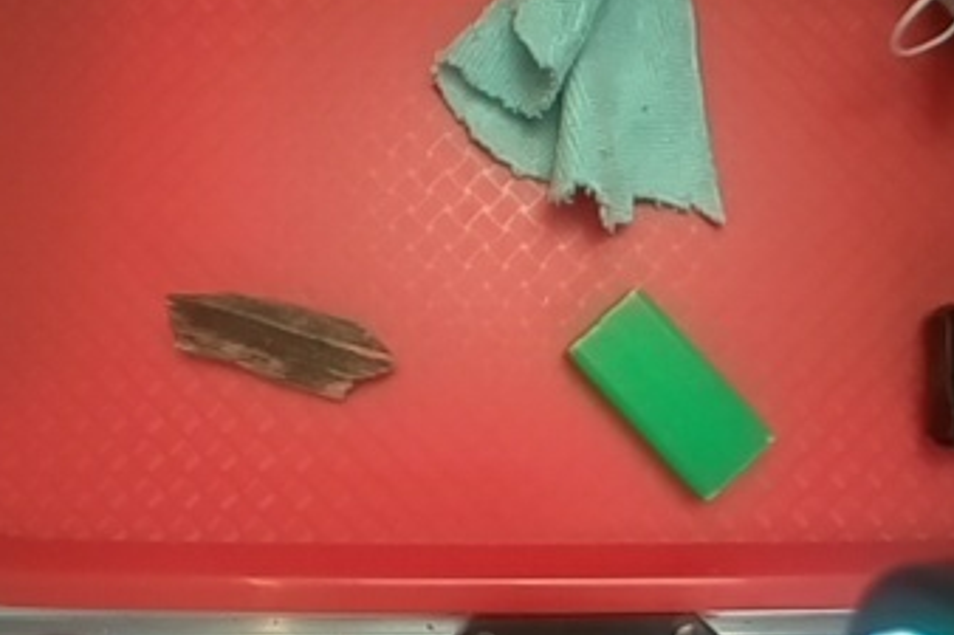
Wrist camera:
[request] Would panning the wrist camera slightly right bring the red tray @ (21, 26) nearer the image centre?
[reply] no
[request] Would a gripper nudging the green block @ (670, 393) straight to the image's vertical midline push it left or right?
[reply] left
